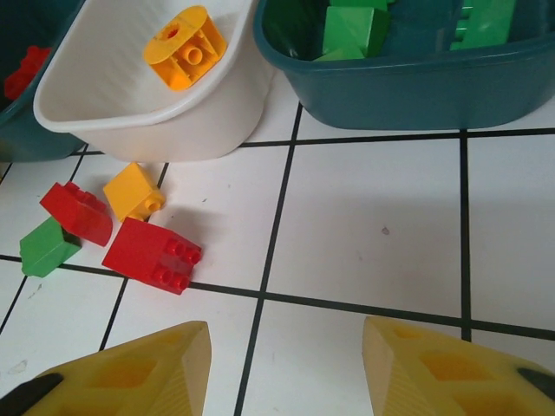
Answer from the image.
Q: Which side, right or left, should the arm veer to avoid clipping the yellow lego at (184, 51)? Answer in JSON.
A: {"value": "right"}
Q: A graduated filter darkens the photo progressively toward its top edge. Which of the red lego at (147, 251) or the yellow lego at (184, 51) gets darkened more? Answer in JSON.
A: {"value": "the yellow lego"}
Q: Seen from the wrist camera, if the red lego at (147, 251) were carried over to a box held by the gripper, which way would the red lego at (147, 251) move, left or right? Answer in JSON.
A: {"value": "right"}
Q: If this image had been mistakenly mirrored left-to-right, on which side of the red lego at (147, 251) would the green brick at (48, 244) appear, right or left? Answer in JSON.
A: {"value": "right"}
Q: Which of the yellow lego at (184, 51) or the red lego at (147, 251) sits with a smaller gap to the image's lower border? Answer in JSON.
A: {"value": "the red lego"}
